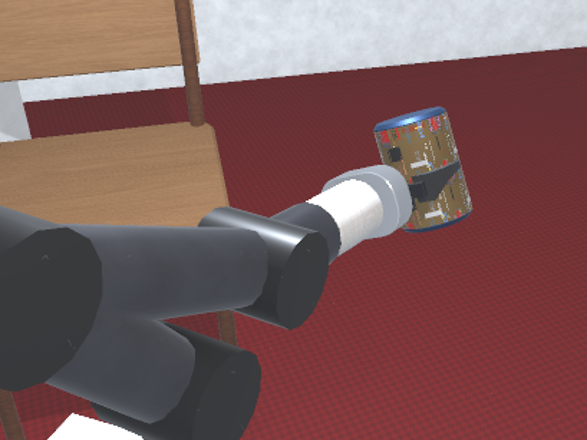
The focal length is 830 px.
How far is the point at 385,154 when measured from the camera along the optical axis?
79.1 centimetres

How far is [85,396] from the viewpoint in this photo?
0.445 m

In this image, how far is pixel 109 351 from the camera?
1.389 feet

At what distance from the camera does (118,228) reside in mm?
445

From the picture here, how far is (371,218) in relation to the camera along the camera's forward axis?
67.5cm

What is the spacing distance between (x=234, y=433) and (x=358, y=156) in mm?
2015

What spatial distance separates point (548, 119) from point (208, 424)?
2.373 metres

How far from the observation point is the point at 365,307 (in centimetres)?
189.6

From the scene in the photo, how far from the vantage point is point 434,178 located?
707mm

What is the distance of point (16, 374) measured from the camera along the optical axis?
35.8 centimetres

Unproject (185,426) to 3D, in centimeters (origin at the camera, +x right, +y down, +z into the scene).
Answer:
(-6.0, 11.7, 48.8)

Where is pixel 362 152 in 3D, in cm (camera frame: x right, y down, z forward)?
(21.2, -20.7, 252.6)

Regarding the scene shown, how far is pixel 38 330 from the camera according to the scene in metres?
0.361

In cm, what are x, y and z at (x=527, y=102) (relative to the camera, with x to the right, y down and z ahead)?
(80.5, -40.6, 277.2)

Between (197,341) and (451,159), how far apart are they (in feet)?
1.186
